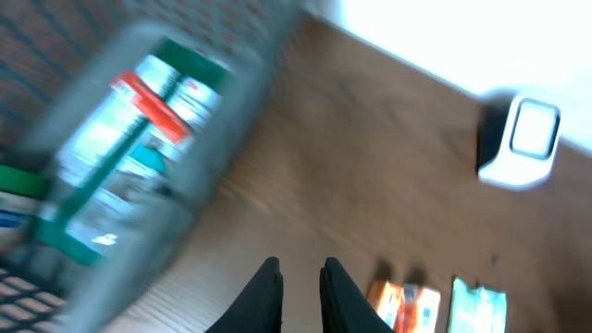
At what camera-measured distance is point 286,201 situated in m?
0.435

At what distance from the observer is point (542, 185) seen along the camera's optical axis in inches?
20.17

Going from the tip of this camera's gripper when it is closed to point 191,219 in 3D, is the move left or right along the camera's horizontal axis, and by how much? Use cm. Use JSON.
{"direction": "left", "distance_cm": 14.1}

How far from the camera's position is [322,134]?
1.553ft

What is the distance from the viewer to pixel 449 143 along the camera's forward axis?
50.6 cm

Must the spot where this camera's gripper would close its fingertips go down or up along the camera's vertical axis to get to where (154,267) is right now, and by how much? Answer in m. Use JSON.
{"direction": "down", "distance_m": 0.083}

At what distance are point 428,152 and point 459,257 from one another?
0.170 m

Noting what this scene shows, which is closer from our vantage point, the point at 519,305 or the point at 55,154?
the point at 55,154

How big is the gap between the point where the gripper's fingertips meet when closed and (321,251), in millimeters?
340

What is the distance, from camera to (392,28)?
1.617ft

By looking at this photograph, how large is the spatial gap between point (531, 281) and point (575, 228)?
0.134 m

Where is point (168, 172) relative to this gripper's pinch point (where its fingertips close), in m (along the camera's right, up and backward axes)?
(-0.160, 0.027, -0.277)

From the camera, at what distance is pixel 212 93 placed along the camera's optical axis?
1.353 feet

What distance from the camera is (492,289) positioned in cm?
44.6

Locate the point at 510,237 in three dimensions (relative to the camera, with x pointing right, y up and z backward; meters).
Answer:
(0.338, -0.112, -0.475)

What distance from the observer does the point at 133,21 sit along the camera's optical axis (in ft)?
1.396

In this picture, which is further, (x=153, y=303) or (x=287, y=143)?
(x=287, y=143)

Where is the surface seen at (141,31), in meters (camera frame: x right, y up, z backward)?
(-0.228, 0.196, -0.433)

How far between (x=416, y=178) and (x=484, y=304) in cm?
20.6

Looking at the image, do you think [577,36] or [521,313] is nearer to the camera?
[577,36]

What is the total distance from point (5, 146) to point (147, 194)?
169mm

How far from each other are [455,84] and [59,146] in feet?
2.026

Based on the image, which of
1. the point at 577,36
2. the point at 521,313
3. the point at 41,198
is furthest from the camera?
the point at 521,313

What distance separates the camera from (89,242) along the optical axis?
0.338m

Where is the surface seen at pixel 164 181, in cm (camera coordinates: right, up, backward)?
(-16.5, -1.8, -36.8)

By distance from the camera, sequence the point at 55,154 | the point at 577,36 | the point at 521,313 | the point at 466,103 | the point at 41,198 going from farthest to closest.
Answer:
the point at 466,103
the point at 521,313
the point at 577,36
the point at 55,154
the point at 41,198

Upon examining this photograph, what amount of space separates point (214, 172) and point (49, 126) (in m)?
0.213
